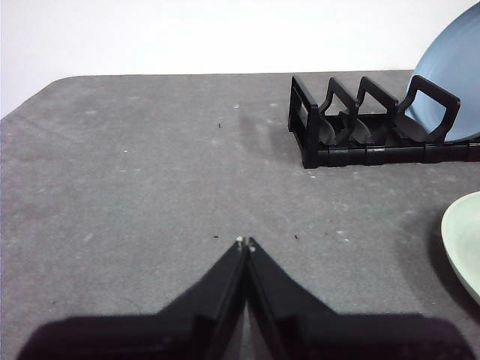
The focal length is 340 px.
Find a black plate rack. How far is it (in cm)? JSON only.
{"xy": [349, 138], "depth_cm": 43.2}
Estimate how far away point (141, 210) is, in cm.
33.9
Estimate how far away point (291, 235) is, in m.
0.309
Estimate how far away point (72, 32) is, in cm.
69.1
